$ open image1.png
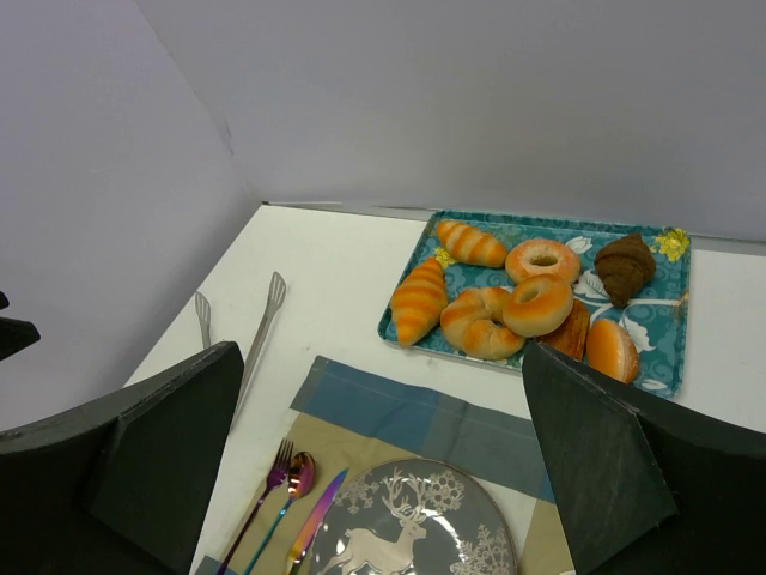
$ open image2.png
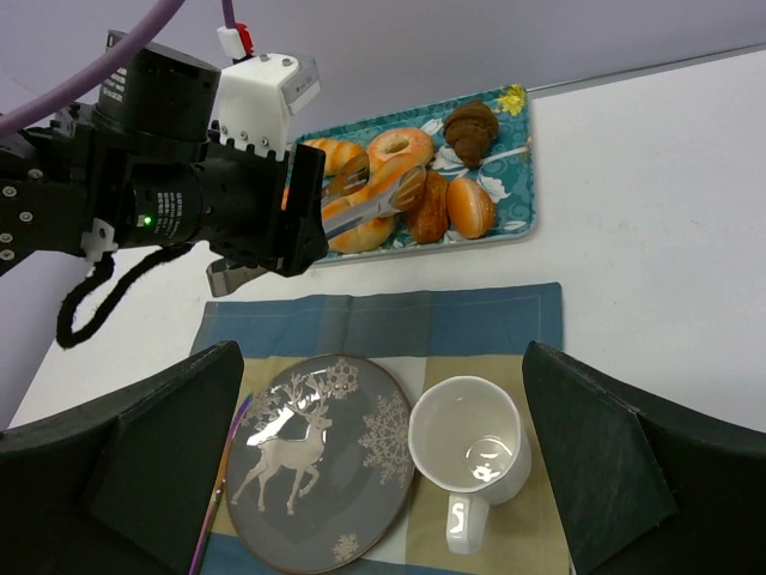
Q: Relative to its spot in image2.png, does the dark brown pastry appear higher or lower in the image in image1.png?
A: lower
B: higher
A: A
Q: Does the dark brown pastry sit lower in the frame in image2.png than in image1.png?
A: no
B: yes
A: A
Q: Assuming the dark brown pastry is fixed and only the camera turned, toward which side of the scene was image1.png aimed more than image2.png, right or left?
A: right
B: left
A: B
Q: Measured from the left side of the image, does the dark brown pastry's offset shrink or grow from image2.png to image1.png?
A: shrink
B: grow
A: B
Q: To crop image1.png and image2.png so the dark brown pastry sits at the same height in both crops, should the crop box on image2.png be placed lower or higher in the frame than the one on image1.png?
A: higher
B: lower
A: A
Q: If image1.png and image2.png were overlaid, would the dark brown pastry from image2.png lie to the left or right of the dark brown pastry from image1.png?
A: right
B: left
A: B
